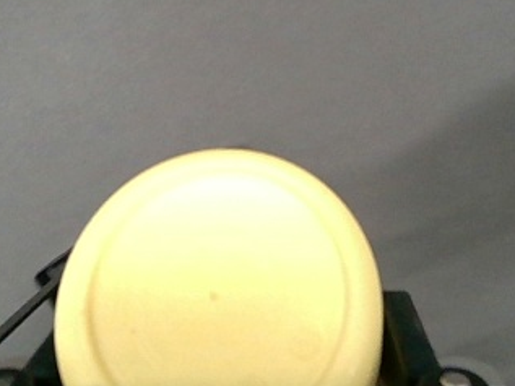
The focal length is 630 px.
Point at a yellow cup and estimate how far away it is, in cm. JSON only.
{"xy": [220, 307], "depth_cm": 10.9}
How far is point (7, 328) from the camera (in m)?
0.356
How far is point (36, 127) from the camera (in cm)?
34.5
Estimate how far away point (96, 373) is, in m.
0.106
